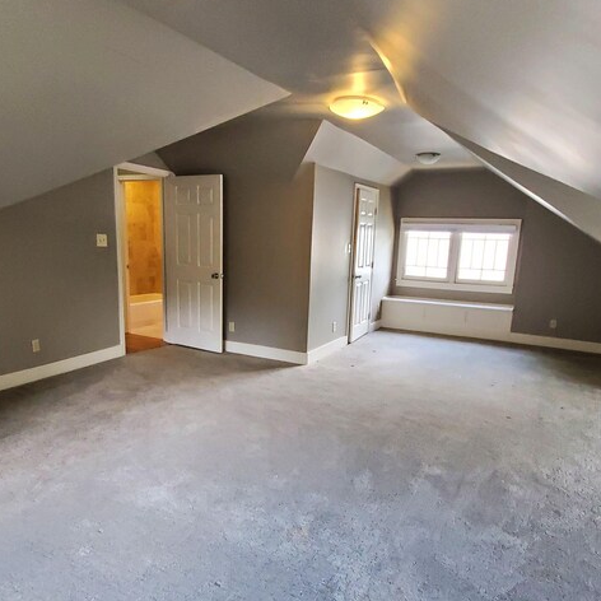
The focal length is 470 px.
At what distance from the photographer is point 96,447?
2.89 metres

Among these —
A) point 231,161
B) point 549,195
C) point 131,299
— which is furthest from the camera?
point 131,299

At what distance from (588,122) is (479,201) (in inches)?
226

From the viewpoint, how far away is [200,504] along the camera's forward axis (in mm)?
2308

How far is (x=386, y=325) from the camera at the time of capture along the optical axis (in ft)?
23.4

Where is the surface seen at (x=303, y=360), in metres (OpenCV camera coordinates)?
(0.03, 0.66, 4.98)

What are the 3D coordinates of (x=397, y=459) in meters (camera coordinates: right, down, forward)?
(0.62, 1.01, 2.90)

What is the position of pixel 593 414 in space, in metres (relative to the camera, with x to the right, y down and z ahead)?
(2.42, 0.95, 3.80)

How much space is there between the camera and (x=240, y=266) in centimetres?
526

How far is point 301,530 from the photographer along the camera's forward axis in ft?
7.02

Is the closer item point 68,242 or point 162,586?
point 162,586

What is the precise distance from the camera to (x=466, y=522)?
88.4 inches

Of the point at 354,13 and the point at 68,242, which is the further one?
the point at 68,242

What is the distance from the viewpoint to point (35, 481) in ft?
8.06

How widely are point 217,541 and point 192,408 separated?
166cm

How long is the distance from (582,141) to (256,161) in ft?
12.1

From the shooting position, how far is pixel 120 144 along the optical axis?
10.9 feet

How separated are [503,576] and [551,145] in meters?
1.79

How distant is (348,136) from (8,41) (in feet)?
10.5

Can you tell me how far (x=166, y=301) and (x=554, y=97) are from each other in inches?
192

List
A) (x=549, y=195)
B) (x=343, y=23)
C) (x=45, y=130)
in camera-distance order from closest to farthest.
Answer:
(x=343, y=23) → (x=45, y=130) → (x=549, y=195)

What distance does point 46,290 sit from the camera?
4159 mm
